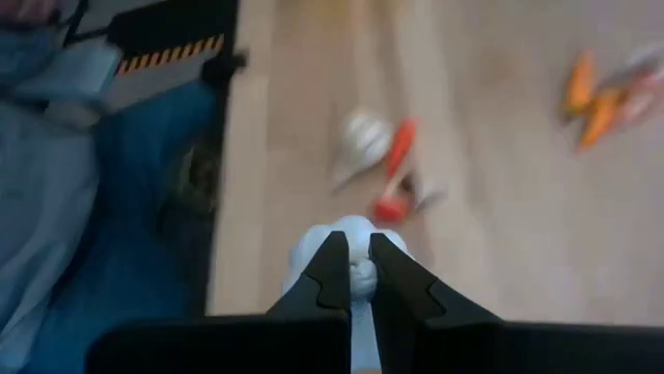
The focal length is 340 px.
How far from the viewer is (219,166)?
32.8 centimetres

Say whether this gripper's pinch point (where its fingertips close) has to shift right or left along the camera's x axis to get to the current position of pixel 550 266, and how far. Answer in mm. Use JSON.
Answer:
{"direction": "right", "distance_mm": 140}

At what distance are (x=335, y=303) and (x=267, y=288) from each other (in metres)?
0.23

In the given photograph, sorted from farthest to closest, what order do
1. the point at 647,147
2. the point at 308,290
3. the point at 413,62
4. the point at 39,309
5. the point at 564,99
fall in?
1. the point at 39,309
2. the point at 413,62
3. the point at 564,99
4. the point at 647,147
5. the point at 308,290

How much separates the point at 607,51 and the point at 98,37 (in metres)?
2.40

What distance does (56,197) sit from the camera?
0.37 metres

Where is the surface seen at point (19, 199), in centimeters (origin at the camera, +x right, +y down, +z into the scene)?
(-33.3, 1.1, 35.2)

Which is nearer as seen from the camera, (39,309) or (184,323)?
(184,323)

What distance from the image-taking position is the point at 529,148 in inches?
10.51

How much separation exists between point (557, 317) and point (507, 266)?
42 mm

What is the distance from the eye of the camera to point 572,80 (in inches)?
10.71

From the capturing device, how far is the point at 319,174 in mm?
303

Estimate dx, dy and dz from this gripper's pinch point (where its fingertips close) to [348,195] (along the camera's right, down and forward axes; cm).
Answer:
(0.1, -1.3, 17.9)

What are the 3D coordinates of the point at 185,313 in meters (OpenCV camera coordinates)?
(-0.129, 0.108, 0.291)

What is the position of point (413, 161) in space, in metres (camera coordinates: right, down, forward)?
(0.067, -0.023, 0.286)

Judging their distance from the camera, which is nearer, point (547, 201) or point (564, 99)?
point (547, 201)

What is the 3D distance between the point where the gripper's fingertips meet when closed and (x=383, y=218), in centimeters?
15.4

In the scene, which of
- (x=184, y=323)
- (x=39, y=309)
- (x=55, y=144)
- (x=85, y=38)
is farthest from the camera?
(x=85, y=38)

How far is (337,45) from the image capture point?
0.36 metres

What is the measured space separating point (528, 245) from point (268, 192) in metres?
0.21

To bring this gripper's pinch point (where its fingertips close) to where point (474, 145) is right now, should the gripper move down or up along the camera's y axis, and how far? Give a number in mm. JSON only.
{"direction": "up", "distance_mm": 54}

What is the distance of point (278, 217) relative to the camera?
0.30 meters

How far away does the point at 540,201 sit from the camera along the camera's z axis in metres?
0.25

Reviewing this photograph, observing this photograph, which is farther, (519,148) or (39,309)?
(39,309)

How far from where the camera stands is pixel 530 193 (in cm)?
25.4

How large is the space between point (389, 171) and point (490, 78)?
12.7 cm

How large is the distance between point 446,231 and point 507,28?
8.13 inches
